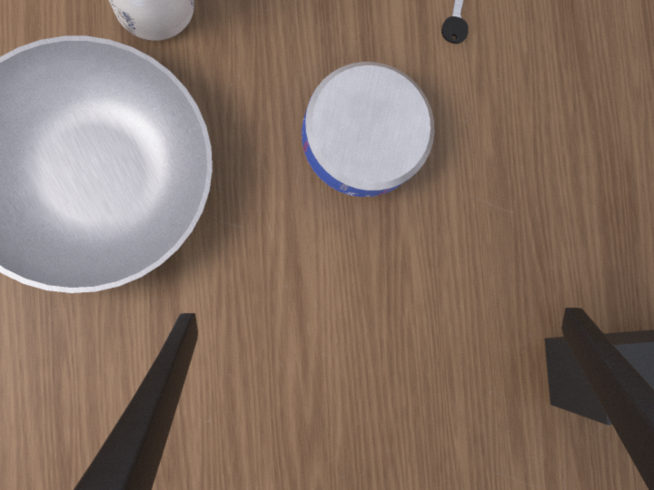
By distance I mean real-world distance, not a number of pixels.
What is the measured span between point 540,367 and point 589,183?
0.456ft

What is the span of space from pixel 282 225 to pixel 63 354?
162 millimetres

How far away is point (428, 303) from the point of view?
0.412 m

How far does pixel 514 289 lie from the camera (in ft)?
1.382

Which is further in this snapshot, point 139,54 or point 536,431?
point 536,431

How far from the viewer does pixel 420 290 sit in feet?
1.351

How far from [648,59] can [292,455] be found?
0.391 meters

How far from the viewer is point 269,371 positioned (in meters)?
0.393

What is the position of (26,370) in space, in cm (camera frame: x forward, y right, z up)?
(37.2, -18.8, -7.9)

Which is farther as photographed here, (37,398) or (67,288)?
(37,398)

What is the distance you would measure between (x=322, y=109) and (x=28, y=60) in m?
0.180

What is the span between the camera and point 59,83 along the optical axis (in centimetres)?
37.5

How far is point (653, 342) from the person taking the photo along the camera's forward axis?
1.183 feet

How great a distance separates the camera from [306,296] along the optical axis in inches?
15.77

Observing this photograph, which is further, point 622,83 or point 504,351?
point 622,83

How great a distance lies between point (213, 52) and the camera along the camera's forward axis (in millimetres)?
406

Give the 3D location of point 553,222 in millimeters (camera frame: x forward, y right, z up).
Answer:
(430, 164, 16)

